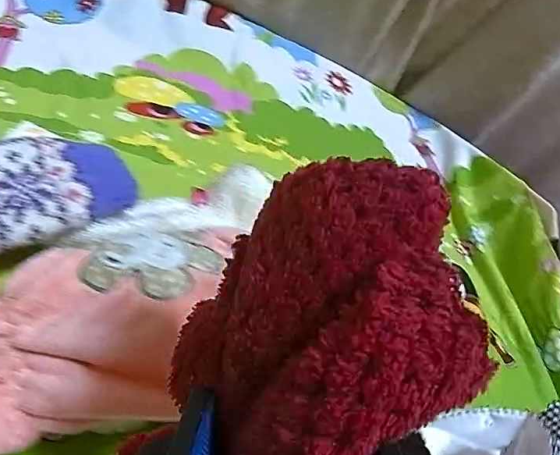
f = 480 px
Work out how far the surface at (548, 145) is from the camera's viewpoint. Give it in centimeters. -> Approximately 71.5 cm.
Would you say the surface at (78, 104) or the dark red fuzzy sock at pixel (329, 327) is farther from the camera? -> The surface at (78, 104) is more distant.
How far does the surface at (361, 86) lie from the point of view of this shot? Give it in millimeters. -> Looks like 700 mm.
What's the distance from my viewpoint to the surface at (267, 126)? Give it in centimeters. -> Roughly 55.0 cm from the viewpoint.
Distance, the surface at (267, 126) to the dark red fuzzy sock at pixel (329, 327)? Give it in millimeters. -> Somewhere around 477 mm.
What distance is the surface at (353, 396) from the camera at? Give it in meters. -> 0.085 m.
